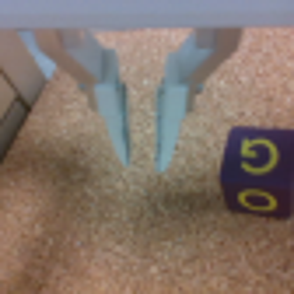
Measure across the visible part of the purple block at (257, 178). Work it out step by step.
True size: about 4.2 cm
Endpoints: (257, 131), (257, 211)
Size in pixels = 211 - 131 = 80 px
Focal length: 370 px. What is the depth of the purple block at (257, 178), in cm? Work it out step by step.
Distance = focal length * true size / size in pixels = 370 * 4.2 / 80 = 19.4 cm
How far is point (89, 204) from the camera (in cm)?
23.9
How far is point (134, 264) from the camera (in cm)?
20.6
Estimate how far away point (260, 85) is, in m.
0.26
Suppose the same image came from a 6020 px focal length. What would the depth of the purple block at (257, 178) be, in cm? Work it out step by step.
Distance = focal length * true size / size in pixels = 6020 * 4.2 / 80 = 316.1 cm
